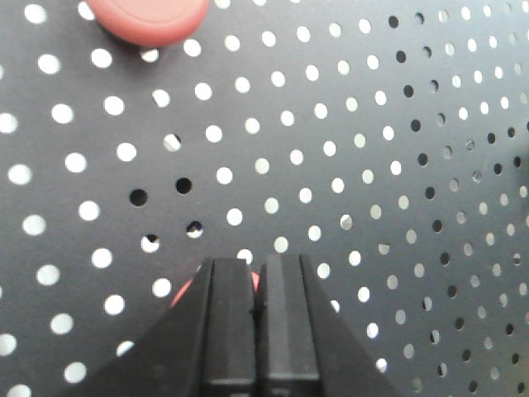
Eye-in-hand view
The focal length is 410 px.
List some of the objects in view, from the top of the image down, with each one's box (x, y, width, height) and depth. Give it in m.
red round knob: [87, 0, 122, 47]; 0.127 m
black perforated metal panel: [0, 0, 529, 397]; 0.187 m

